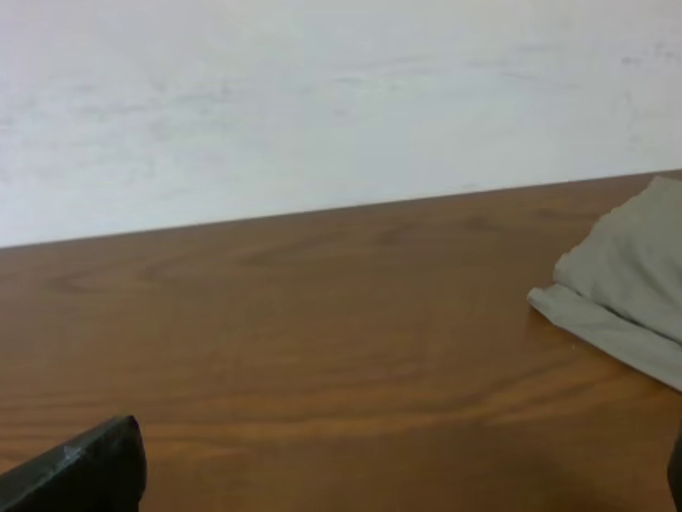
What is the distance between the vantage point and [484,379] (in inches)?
13.38

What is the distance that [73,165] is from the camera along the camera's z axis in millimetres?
613

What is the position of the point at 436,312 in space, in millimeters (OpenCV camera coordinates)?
(76, 45, 414)

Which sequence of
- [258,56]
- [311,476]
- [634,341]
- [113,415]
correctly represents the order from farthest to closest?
[258,56], [113,415], [634,341], [311,476]

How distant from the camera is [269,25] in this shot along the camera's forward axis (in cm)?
53.0

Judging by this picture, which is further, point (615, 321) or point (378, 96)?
point (378, 96)

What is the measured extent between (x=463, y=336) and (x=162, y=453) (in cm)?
21.1

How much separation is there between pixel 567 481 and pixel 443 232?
0.301 metres

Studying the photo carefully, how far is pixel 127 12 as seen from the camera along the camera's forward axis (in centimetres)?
53.5

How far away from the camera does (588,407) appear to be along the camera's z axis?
0.303 meters

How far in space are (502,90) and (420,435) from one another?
1.241 ft

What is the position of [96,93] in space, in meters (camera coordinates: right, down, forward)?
(-0.244, -0.164, 0.574)

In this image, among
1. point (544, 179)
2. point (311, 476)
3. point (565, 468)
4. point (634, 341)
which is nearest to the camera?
point (565, 468)

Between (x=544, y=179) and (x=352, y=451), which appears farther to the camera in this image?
(x=544, y=179)

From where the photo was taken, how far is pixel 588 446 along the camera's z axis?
0.914ft

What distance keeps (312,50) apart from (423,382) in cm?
35.2

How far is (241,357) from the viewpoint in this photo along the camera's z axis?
0.406 meters

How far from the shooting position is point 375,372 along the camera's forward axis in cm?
36.6

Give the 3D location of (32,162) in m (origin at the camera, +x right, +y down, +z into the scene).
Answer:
(-0.327, -0.099, 0.614)

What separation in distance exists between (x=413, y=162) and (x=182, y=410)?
1.147ft

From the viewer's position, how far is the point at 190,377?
39.7 centimetres

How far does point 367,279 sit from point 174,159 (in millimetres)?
269

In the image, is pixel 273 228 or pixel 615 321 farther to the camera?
pixel 273 228
